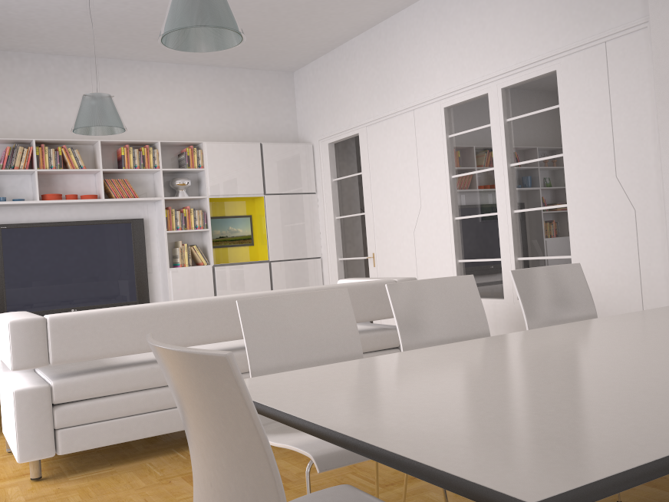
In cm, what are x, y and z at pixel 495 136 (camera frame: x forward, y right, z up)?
(603, 142, 101)

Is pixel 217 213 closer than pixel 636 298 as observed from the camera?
No

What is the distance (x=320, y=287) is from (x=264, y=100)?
200 inches

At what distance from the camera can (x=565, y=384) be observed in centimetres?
163

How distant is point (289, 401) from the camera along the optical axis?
5.44 feet

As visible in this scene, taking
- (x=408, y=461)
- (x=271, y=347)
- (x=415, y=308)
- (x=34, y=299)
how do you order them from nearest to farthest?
(x=408, y=461)
(x=271, y=347)
(x=415, y=308)
(x=34, y=299)

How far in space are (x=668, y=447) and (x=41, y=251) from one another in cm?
715

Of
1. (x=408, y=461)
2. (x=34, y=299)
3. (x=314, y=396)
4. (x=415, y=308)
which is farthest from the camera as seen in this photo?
(x=34, y=299)

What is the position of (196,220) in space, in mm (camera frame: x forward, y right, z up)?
(7991, -1635, 358)

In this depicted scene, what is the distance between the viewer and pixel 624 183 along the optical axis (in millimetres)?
4971

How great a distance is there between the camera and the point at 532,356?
203 cm

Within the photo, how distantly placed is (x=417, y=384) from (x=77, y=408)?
245 centimetres

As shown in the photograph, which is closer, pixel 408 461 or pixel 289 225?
pixel 408 461

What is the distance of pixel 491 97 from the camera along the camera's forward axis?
6.04 m

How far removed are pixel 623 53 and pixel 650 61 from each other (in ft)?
0.76

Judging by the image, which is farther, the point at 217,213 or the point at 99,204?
the point at 217,213

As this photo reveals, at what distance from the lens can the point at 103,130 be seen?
5.98m

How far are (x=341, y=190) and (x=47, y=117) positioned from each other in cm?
360

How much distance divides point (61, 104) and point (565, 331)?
6.68m

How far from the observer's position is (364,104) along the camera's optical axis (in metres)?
7.72

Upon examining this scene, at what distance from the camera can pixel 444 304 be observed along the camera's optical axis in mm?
2929

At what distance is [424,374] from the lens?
6.13 feet

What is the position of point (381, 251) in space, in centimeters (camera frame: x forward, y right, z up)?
(762, 53, 0)
